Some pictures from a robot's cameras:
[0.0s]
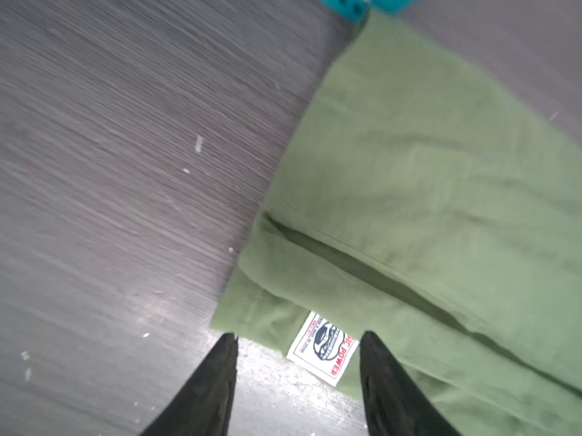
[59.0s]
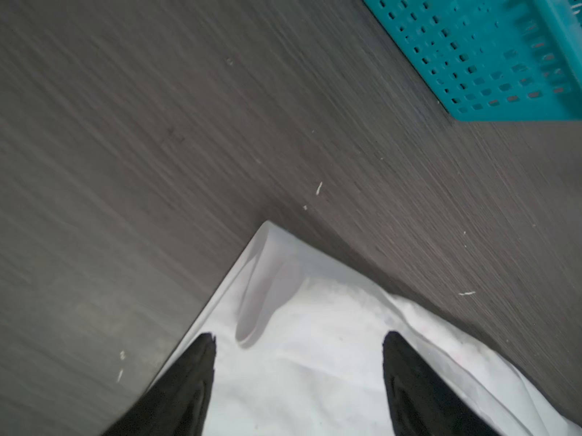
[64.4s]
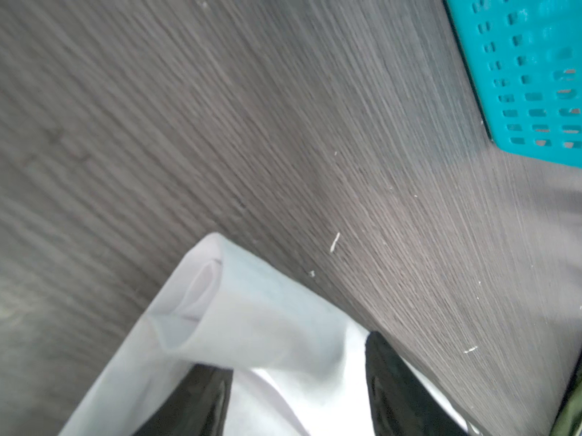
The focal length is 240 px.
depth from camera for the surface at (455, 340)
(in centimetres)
The surface at (455, 340) sits 19.4 centimetres from the camera.
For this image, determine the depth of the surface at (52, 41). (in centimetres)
The camera depth at the surface at (52, 41) is 6.3 centimetres.
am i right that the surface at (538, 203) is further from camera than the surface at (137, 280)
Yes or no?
Yes
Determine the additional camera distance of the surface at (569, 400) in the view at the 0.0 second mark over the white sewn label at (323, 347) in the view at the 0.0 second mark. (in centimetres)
The surface at (569, 400) in the view at the 0.0 second mark sits deeper in the scene than the white sewn label at (323, 347) in the view at the 0.0 second mark, by 3.6 centimetres.
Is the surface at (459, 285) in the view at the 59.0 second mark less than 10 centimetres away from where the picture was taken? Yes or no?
No
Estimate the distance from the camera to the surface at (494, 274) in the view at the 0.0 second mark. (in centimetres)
By my estimate, the surface at (494, 274) in the view at the 0.0 second mark is 18.2 centimetres from the camera.
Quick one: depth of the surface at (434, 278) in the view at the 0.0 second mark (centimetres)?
Looking through the camera, the surface at (434, 278) in the view at the 0.0 second mark is about 17.6 centimetres away.
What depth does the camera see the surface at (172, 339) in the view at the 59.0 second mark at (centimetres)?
The surface at (172, 339) in the view at the 59.0 second mark sits 15.6 centimetres from the camera.
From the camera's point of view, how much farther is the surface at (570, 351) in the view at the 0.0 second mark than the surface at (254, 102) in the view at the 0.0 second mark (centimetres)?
From the viewpoint, the surface at (570, 351) in the view at the 0.0 second mark is farther than the surface at (254, 102) in the view at the 0.0 second mark by approximately 3.6 centimetres.
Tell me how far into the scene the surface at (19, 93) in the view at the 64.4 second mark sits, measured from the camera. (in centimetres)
The depth of the surface at (19, 93) in the view at the 64.4 second mark is 6.2 centimetres.
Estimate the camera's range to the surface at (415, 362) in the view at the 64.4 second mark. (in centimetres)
Looking through the camera, the surface at (415, 362) in the view at the 64.4 second mark is about 17.0 centimetres away.
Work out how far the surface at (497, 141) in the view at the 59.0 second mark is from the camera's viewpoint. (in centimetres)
The camera is separated from the surface at (497, 141) in the view at the 59.0 second mark by 25.3 centimetres.
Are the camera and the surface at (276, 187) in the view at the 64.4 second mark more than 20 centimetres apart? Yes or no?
No
